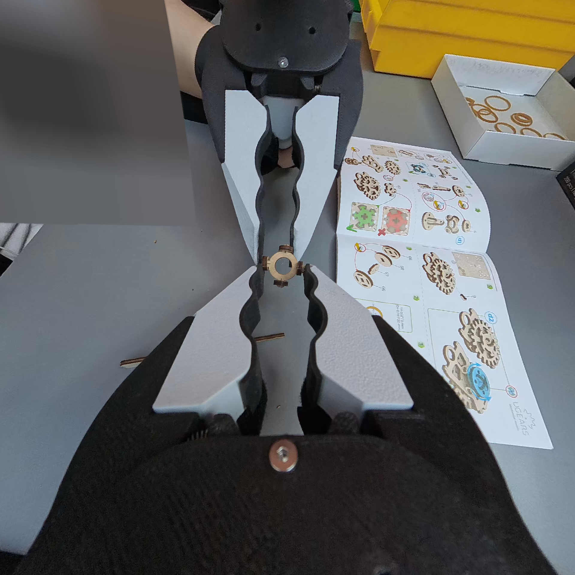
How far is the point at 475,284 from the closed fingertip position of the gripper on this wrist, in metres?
0.169

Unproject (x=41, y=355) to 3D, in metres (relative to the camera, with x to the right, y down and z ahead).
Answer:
(-0.158, 0.044, 0.155)

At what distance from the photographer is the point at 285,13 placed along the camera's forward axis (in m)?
0.134

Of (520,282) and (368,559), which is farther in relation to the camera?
(520,282)

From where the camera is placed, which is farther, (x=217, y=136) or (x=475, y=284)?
(x=475, y=284)

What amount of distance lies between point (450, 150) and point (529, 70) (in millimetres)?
217

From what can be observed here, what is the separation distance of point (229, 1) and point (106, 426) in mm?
206

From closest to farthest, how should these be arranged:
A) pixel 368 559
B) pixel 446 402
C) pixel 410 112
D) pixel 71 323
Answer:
pixel 368 559, pixel 446 402, pixel 71 323, pixel 410 112

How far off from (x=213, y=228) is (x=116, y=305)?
0.096 meters

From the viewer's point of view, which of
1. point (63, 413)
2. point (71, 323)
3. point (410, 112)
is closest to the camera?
point (63, 413)

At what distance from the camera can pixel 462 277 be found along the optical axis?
0.206 metres

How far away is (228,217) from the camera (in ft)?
0.721

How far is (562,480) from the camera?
147 millimetres

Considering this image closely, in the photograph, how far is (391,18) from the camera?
0.314 meters

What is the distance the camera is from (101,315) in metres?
0.170

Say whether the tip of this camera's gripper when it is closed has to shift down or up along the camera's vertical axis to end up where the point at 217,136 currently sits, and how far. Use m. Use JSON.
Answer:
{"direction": "up", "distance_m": 0.076}

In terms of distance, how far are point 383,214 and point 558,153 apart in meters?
0.243

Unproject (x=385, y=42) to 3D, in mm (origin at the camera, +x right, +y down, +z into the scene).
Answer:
(138, -342, 337)

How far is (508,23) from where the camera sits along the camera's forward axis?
0.313 m

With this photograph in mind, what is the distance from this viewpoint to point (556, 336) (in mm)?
192

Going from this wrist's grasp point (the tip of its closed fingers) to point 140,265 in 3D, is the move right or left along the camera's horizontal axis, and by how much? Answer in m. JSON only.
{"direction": "left", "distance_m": 0.114}

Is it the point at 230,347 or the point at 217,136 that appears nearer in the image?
the point at 230,347

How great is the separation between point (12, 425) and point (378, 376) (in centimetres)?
20.2

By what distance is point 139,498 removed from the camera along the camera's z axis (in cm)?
4.4

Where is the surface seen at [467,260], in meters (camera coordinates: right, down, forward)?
(0.160, -0.024, 0.214)

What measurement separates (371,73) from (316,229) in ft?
1.071

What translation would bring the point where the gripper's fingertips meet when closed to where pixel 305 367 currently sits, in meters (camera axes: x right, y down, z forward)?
(0.014, 0.068, 0.013)
